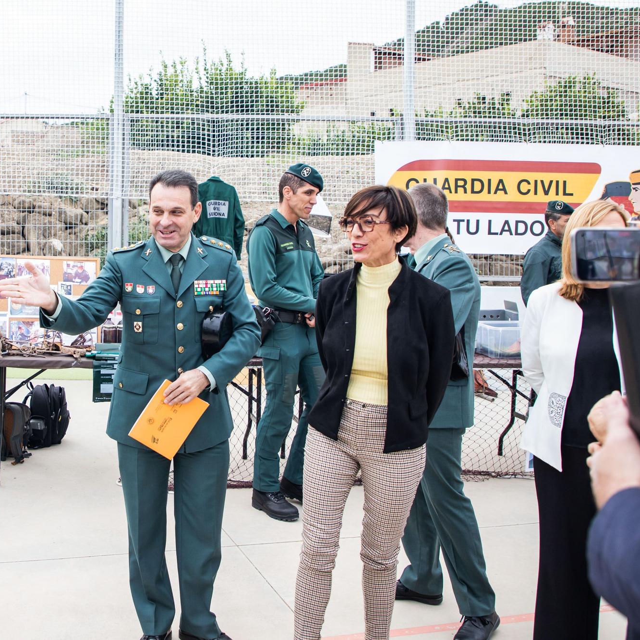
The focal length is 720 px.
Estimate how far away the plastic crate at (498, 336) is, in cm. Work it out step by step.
Edge pixels: (476, 339), (520, 339)
Actual span ≈ 30.0 cm
Span in the image = 520 - 476 = 44 px
Distance from the camera = focal length × actual span / span in the image = 720 × 30.0 / 44 = 490.9 cm
